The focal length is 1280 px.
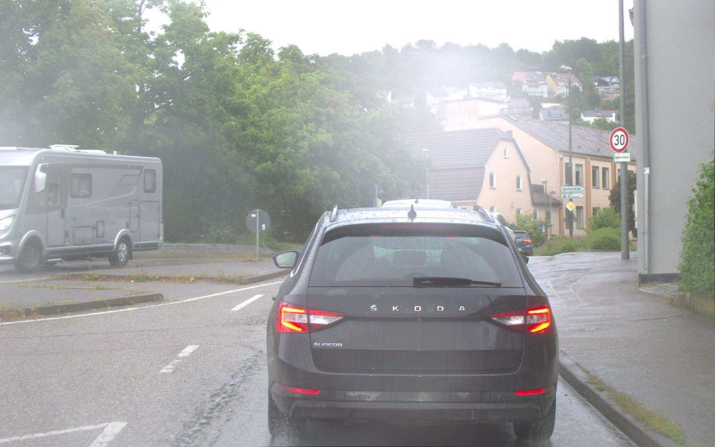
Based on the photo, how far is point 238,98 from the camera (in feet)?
141

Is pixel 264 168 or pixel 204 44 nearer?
pixel 204 44

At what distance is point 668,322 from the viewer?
49.1 feet

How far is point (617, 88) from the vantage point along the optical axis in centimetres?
2981

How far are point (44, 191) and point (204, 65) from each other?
39.1ft

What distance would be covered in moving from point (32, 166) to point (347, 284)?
68.3 feet

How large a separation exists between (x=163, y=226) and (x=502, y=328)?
980 inches

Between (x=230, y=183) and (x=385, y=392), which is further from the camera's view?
(x=230, y=183)

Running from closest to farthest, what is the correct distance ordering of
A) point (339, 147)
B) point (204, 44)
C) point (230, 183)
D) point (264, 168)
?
1. point (204, 44)
2. point (230, 183)
3. point (264, 168)
4. point (339, 147)

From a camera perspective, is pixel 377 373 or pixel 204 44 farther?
pixel 204 44

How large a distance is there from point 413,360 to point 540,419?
752 mm

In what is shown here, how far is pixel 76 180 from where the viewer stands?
31.9 metres

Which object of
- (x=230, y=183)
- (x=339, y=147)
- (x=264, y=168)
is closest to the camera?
(x=230, y=183)

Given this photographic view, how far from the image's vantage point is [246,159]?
45.6 meters

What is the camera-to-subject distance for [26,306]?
15.5 metres

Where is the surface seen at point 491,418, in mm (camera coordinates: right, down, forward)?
(718, 1045, 6728)

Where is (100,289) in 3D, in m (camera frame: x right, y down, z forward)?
(-3.77, 1.05, 18.91)

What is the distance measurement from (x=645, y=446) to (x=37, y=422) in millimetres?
4038

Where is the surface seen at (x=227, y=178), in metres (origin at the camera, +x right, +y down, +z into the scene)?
(-4.38, -1.38, 43.79)

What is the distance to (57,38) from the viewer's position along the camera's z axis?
110 feet

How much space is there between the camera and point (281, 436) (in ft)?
22.1

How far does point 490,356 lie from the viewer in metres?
6.70

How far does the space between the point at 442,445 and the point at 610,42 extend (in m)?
23.8
